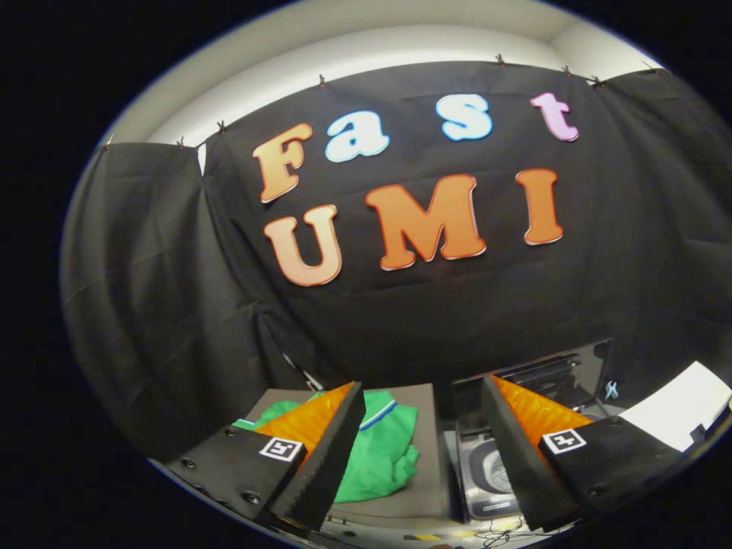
Prompt: Now find how far pixel [213, 242] is from the green garment at [383, 457]. (in m)
Response: Estimated: 1.029 m.

Prompt: What's the camera's distance to the grey desk at [425, 450]? (in m)
Response: The grey desk at [425, 450] sits about 0.261 m away.

Prompt: The black cloth wall at [460, 305] and the green garment at [383, 457]: which is further from the camera?
Response: The farther one is the black cloth wall.

